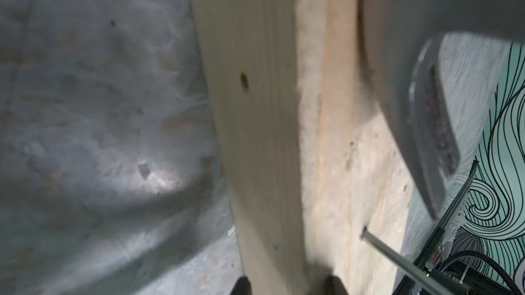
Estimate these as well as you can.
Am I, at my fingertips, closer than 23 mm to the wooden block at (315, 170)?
No.
